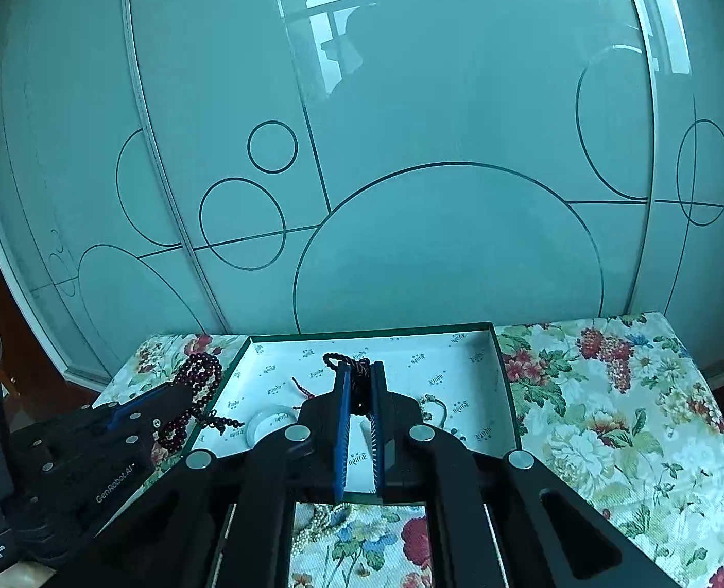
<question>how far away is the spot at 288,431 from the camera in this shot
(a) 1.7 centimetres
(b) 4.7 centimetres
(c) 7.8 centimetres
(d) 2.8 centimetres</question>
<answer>c</answer>
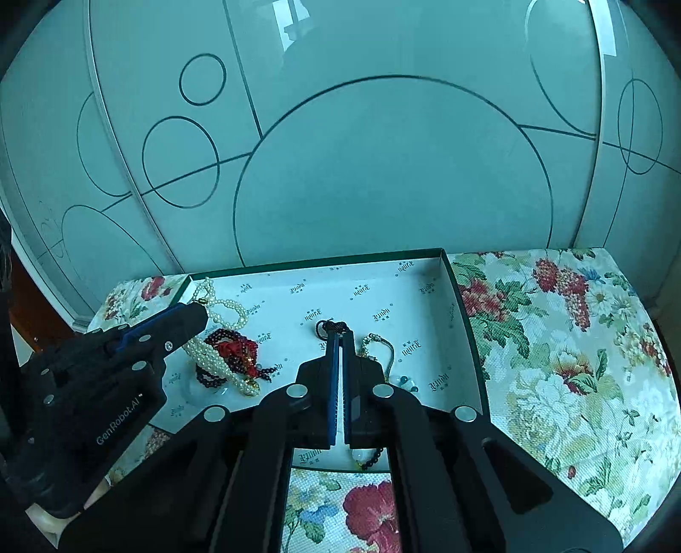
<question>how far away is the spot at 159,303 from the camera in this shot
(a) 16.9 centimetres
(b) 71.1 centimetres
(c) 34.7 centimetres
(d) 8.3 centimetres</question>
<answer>c</answer>
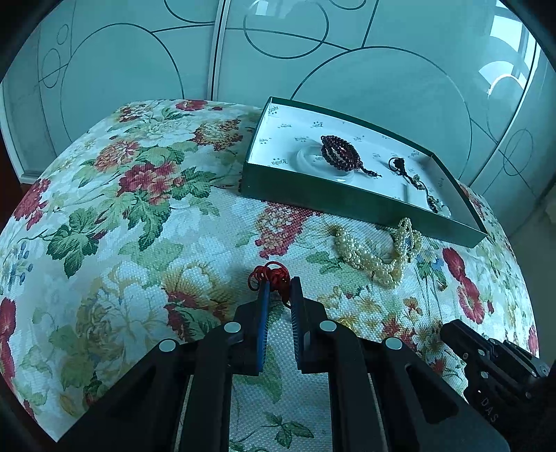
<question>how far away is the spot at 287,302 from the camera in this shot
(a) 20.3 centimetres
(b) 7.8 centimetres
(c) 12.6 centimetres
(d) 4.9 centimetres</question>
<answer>c</answer>
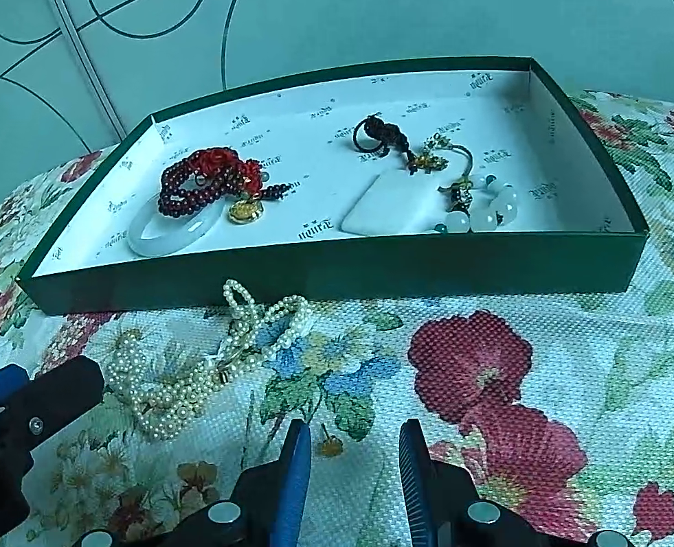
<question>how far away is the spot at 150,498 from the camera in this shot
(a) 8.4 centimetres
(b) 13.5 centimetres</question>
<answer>b</answer>
